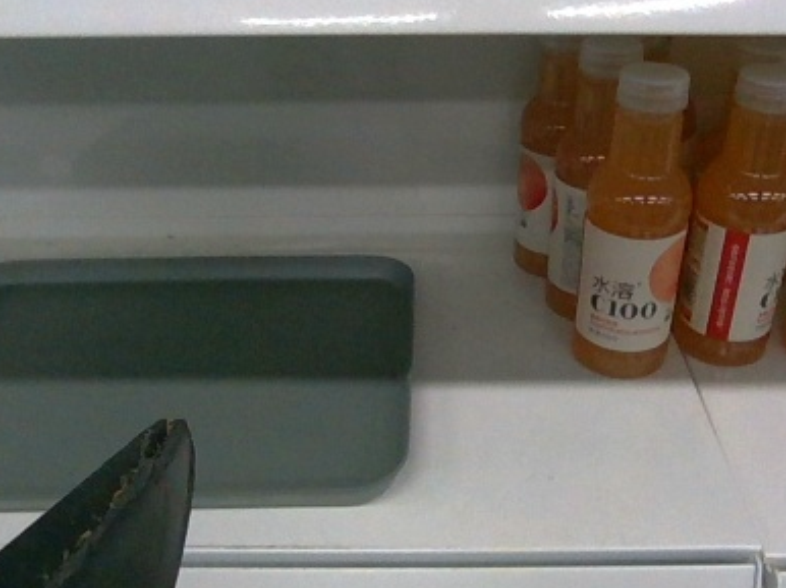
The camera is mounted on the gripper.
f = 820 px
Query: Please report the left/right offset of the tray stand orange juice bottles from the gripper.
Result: 10.0 centimeters right
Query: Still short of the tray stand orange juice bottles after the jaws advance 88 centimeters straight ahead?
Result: no
